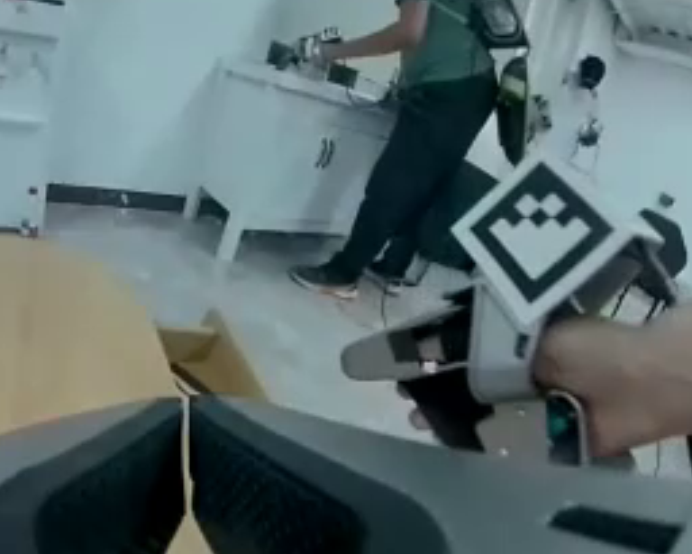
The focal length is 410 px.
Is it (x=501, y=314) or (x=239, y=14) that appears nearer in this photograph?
(x=501, y=314)

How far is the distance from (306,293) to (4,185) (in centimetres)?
121.5

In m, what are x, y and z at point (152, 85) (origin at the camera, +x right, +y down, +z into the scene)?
(-0.758, -0.800, 1.426)

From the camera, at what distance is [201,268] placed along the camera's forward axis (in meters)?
1.50

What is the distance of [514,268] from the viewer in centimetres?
20.7

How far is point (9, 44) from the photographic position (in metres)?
0.80

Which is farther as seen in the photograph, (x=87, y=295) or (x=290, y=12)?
(x=290, y=12)

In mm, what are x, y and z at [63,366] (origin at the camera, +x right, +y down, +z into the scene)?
(-270, 101, 340)

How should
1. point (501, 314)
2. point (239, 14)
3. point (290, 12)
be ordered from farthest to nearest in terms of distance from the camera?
point (290, 12)
point (239, 14)
point (501, 314)

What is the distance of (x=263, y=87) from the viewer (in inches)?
54.78

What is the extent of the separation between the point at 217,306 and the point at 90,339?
0.96 meters

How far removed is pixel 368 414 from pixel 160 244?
3.311 feet

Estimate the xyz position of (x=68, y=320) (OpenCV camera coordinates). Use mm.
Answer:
(-307, 61, 394)

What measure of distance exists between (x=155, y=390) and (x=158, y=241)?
1.30 metres

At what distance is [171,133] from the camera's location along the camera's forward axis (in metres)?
1.60

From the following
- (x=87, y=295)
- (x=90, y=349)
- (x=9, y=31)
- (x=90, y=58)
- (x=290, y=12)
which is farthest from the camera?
(x=290, y=12)

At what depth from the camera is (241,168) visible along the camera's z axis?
151.6 centimetres

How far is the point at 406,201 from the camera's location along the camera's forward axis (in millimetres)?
1655

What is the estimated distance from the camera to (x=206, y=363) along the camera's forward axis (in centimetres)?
62.0

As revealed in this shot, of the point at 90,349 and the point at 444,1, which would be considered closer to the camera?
the point at 90,349

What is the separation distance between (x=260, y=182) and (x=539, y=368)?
4.714 feet

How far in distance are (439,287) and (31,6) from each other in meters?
2.21

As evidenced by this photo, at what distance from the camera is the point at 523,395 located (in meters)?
0.21
